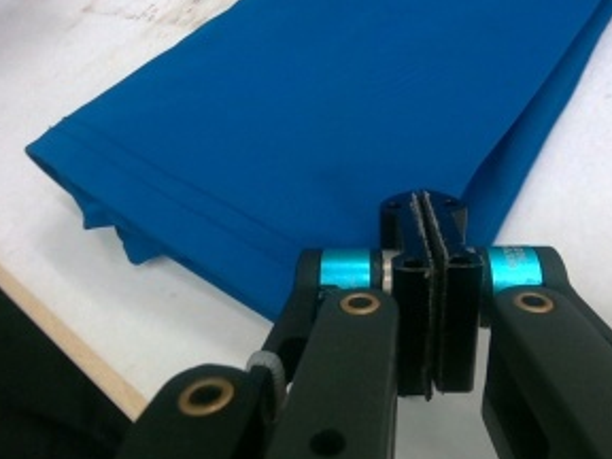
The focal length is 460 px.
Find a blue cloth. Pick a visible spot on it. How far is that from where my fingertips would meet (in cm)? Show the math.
Where the fingertips would meet: pixel (407, 260), depth ≈ 11.2 cm
Blue cloth: pixel (364, 90), depth ≈ 17.2 cm
Forward = object depth − fingertip depth = 17.2 − 11.2 = 6.0 cm
Right of the fingertips ≈ -1.1 cm
Down from the fingertips ≈ -6.0 cm
Straight-line distance = √(forward² + right² + down²) = √(6.0² + (-1.1)² + (-6.0)²) = 8.6 cm
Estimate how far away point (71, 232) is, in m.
0.184
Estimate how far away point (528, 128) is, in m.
0.143
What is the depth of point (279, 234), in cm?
13.8
